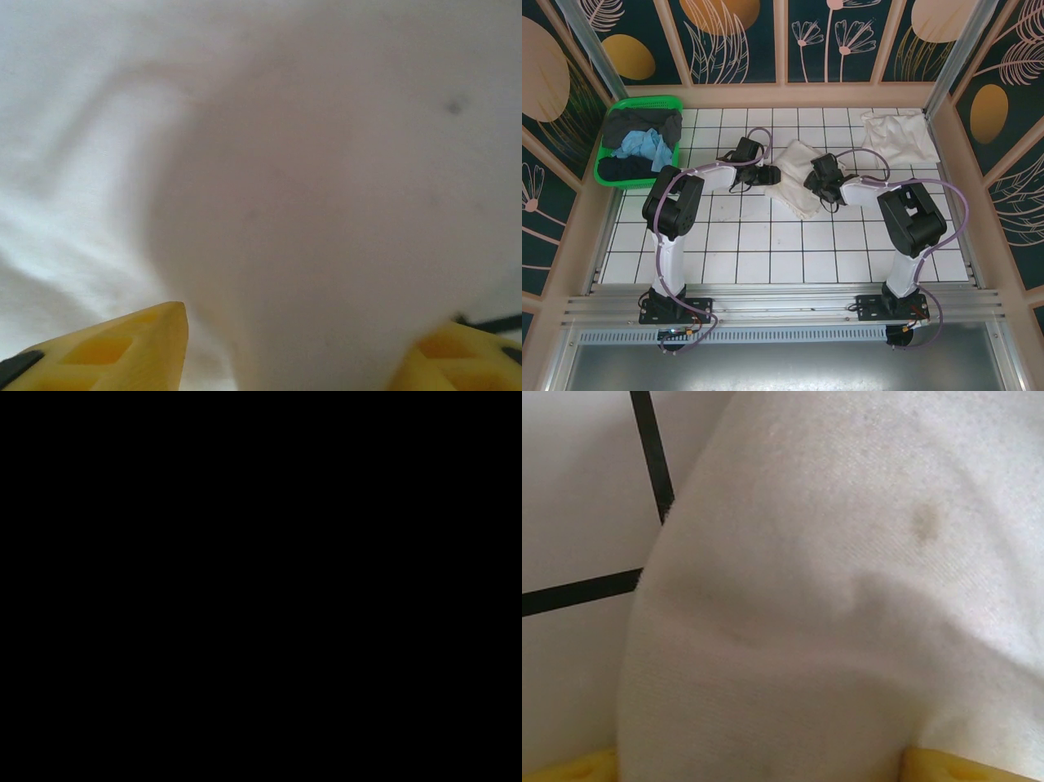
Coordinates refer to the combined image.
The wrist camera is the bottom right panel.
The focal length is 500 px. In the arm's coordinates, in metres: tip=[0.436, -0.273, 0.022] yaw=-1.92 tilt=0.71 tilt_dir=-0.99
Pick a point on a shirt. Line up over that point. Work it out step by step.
Shirt: pixel (867, 599)
Spot straight below the gripper: (764, 769)
Error right in the image ≈ 0.027 m
Error up in the image ≈ 0.033 m
Image right, in the arm's axes = (cos(yaw), sin(yaw)) = (cos(-1.92), sin(-1.92)) = (-0.342, -0.940)
Image up, in the arm's axes = (-sin(yaw), cos(yaw)) = (0.940, -0.342)
Move = error right · image right + error up · image up = 0.027 · (-0.342, -0.940) + 0.033 · (0.940, -0.342) = (0.022, -0.037) m
Goal = tip + move = (0.436, -0.273) + (0.022, -0.037) = (0.458, -0.310) m
Distance to move = √(0.022² + (-0.037)²) = 0.043 m
Lined up already (within 0.02 m)? 0.043 ≥ 0.02, so no
